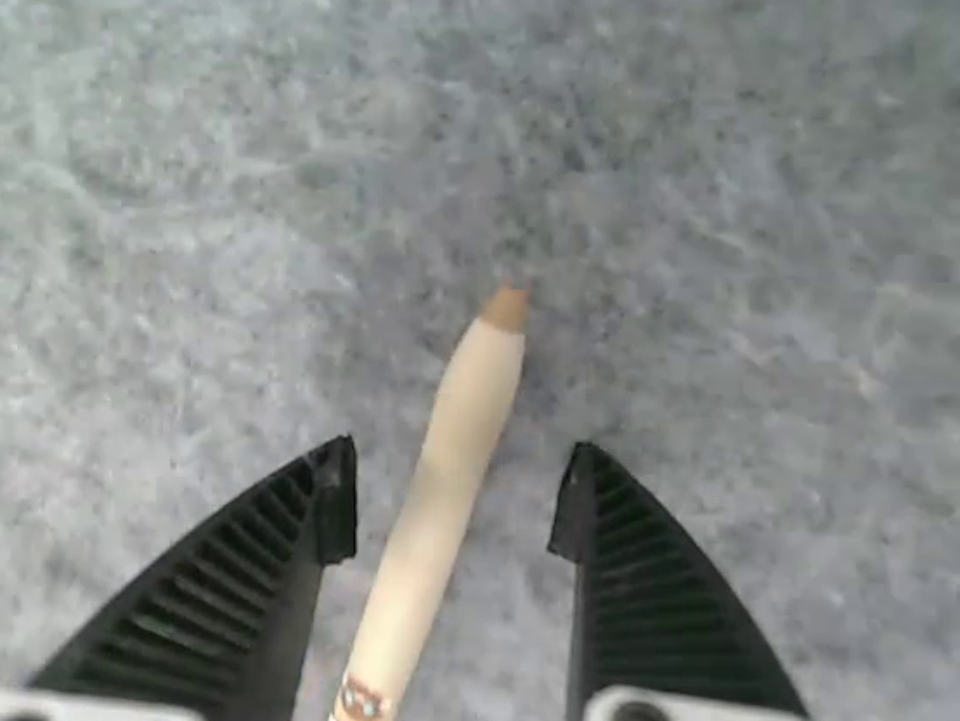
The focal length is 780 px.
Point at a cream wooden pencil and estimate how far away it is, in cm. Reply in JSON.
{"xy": [470, 375], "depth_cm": 12.2}
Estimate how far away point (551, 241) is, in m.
0.119
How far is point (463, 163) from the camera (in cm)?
11.8
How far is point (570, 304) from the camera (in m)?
0.120
